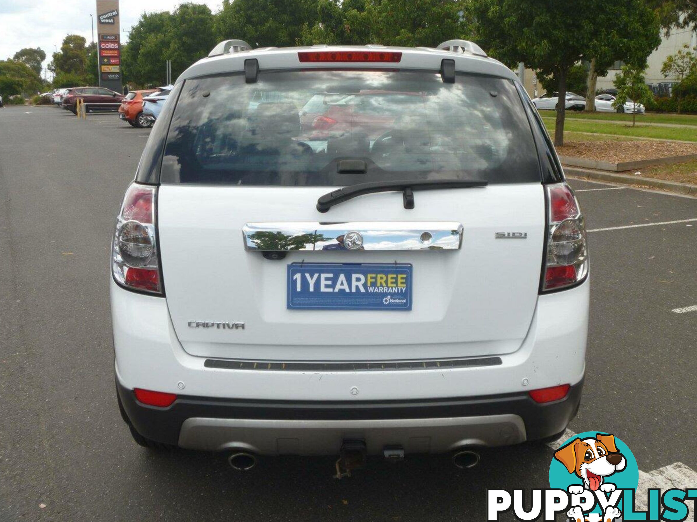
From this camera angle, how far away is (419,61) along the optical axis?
9.52ft

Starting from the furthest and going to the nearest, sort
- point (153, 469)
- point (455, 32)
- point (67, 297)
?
1. point (455, 32)
2. point (67, 297)
3. point (153, 469)

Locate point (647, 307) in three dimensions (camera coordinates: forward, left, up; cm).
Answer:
(585, -236, -37)

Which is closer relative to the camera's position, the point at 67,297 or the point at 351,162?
the point at 351,162

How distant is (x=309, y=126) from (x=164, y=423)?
122 centimetres

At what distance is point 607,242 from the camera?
8.18 m

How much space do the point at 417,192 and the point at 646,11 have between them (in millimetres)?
15830

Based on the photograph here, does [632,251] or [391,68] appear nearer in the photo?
[391,68]

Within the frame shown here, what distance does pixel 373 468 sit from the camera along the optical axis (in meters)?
3.42

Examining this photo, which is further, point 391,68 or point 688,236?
point 688,236

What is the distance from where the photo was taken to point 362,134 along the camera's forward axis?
2789mm

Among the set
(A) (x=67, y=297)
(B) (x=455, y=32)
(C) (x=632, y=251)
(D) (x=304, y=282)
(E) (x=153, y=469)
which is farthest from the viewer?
(B) (x=455, y=32)

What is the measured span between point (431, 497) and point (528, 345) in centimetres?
89

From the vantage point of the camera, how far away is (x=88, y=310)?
5.84 metres

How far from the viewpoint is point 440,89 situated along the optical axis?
9.45ft

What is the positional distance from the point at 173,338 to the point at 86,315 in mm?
3329

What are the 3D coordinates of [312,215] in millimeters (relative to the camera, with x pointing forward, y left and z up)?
(2607, 127, 160)

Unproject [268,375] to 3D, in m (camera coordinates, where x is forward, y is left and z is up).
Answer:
(2.61, 0.28, -0.40)

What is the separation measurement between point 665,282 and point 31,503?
546 cm

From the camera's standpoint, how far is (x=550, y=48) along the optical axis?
626 inches

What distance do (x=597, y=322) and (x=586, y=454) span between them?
93.0 inches

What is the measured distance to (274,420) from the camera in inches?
102

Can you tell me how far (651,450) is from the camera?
11.7ft
